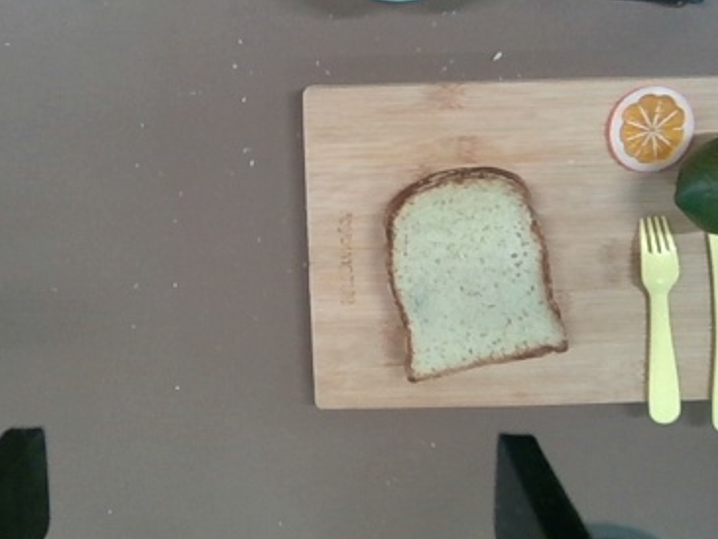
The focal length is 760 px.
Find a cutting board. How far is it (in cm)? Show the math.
Position in the image: (374, 140)
Opposite edges: (548, 82), (556, 404)
Span in the image = √((556 - 548)² + (404 - 82)²) = 322 px
Actual span ≈ 23.9 cm
Distance from the camera = focal length × actual span / span in the image = 760 × 23.9 / 322 = 56.4 cm
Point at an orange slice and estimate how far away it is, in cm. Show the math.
Position in the image: (650, 120)
Opposite edges: (608, 127), (693, 127)
Span in the image = 693 - 608 = 85 px
Actual span ≈ 5.6 cm
Distance from the camera = focal length × actual span / span in the image = 760 × 5.6 / 85 = 50.1 cm
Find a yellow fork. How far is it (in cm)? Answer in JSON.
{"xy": [659, 258], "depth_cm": 52.2}
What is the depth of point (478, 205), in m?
0.508
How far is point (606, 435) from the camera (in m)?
0.580
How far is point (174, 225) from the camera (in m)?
0.550
